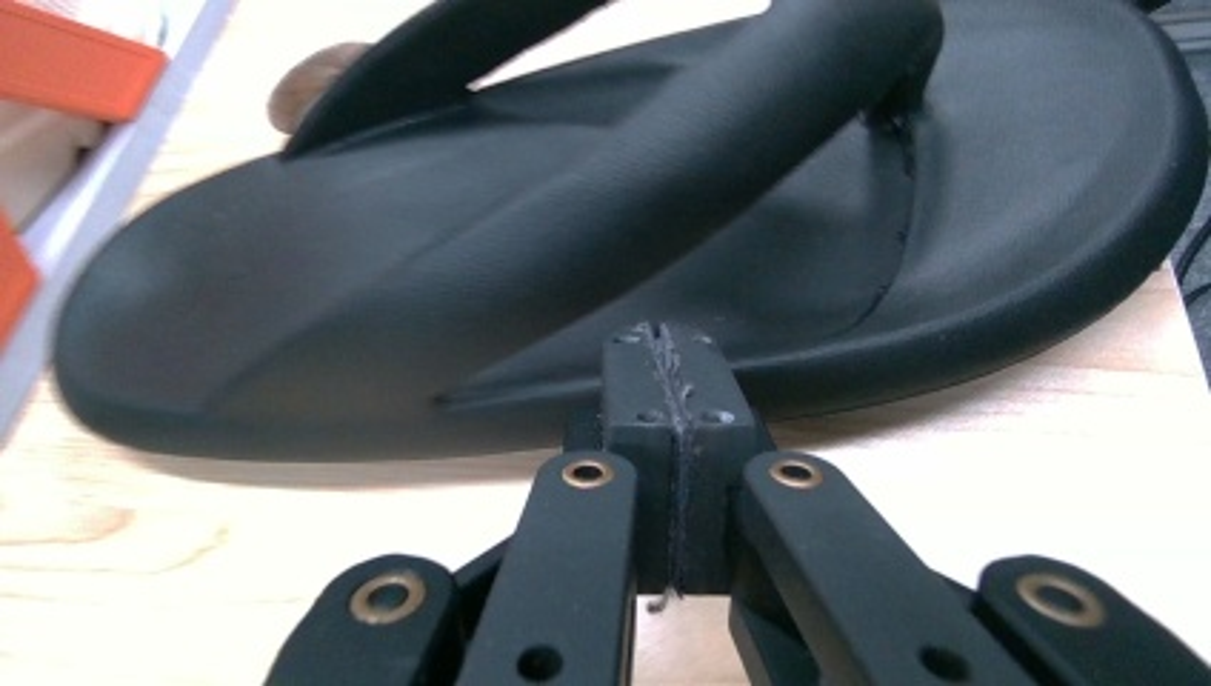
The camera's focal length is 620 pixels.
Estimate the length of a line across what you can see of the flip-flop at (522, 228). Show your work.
Actual size ~ 26.4 cm
Edge pixels: (124, 228), (1181, 228)
Apparent size = 1181 - 124 = 1057 px
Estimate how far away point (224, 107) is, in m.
0.248
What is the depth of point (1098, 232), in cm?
10.4
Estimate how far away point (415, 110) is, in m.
0.192
